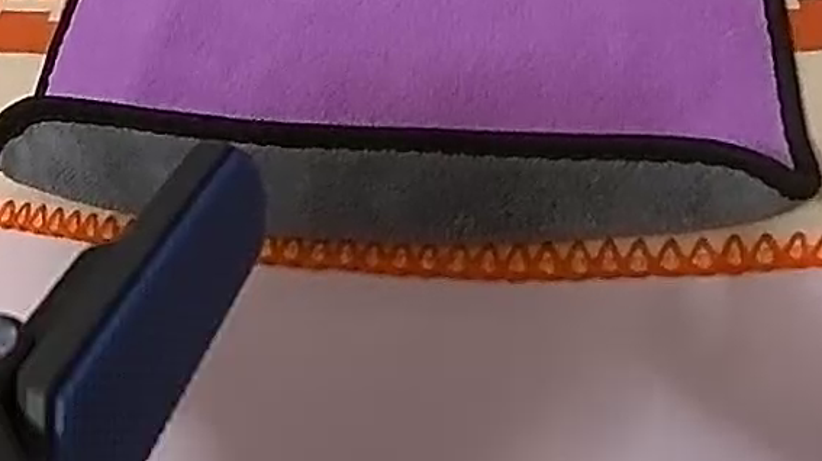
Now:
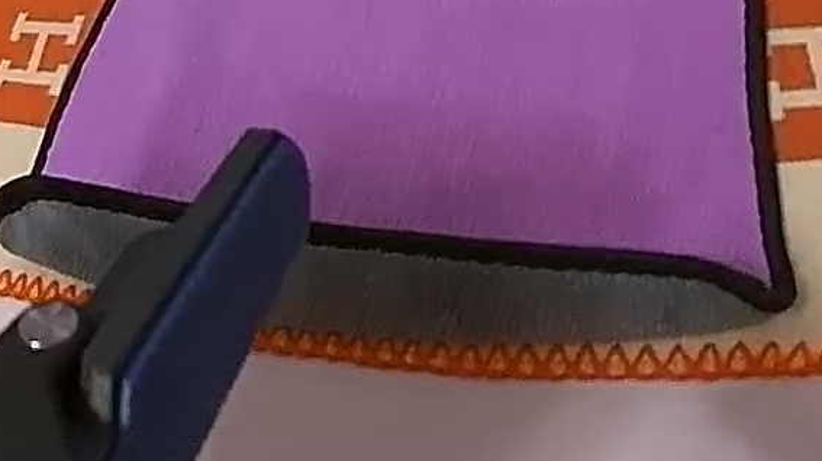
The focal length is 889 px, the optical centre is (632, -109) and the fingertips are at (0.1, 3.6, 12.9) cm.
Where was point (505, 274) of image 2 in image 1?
[523, 168]
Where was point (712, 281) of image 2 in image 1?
[736, 167]
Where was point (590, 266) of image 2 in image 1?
[610, 155]
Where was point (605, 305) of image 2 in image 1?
[626, 194]
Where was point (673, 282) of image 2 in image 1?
[697, 168]
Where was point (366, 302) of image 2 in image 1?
[379, 208]
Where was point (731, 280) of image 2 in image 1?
[755, 164]
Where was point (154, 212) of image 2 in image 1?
[157, 126]
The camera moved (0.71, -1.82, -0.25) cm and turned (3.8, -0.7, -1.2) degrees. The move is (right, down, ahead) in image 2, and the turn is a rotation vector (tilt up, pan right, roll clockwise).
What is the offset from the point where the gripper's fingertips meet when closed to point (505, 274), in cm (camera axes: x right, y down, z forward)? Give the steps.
Same point in image 1: (523, 168)
Lens distortion: too large to triangulate
Estimated depth ≈ 24.9 cm
Right of the camera ≈ -3.8 cm
Down from the camera ≈ 11.6 cm
Offset = (right, down, depth) − fingertips = (-3.8, 11.6, 24.9) − (0.1, 3.6, 12.9) = (-3.9, 8.0, 12.0) cm
Would the fingertips close on that exact spot? no
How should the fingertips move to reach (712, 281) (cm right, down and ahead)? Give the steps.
Same point in image 1: (736, 167)
Lens distortion: too large to triangulate
Estimated depth ≈ 23.6 cm
Right of the camera ≈ 2.3 cm
Down from the camera ≈ 11.2 cm
Offset = (right, down, depth) − fingertips = (2.3, 11.2, 23.6) − (0.1, 3.6, 12.9) = (2.2, 7.6, 10.7) cm
Would the fingertips close on that exact spot? no
